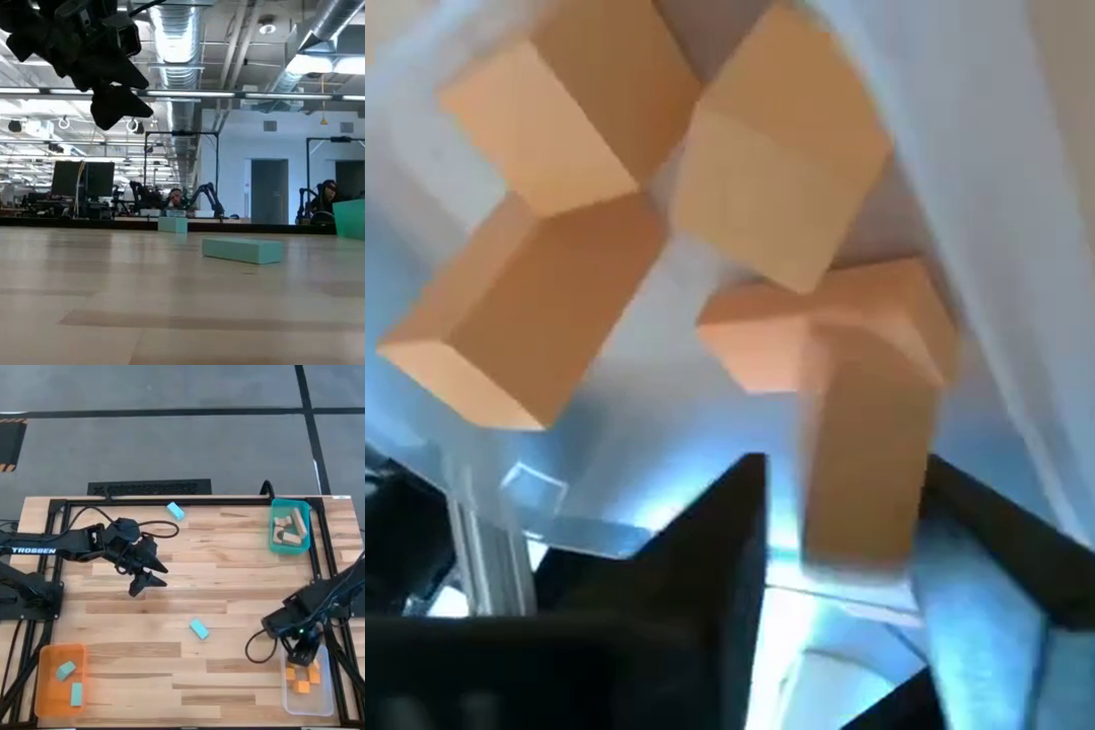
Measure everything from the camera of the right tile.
The gap from the gripper tips to the orange rectangular block at (857,434) is around 0.018 meters.
